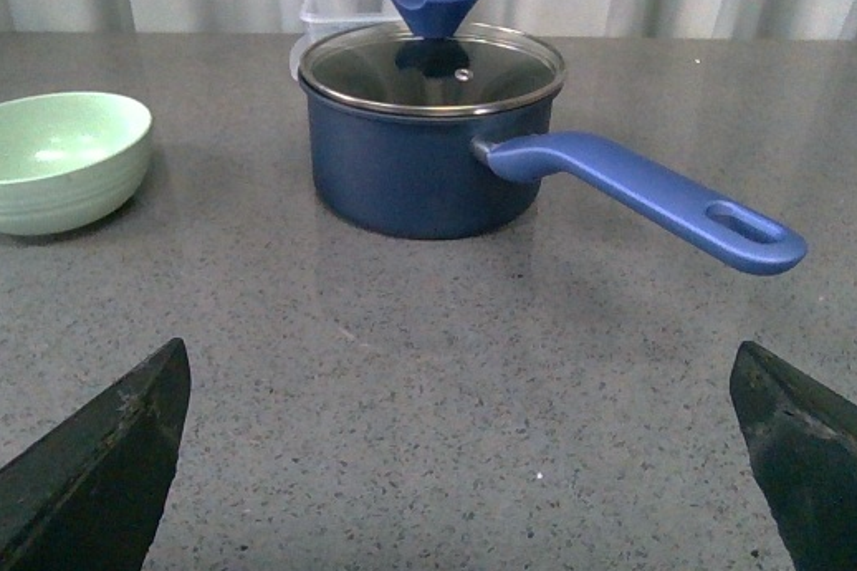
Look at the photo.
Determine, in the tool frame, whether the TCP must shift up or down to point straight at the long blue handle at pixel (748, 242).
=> Down.
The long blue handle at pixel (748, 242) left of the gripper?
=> Nope.
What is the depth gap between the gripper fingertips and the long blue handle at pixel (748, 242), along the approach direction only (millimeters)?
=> 123 millimeters.
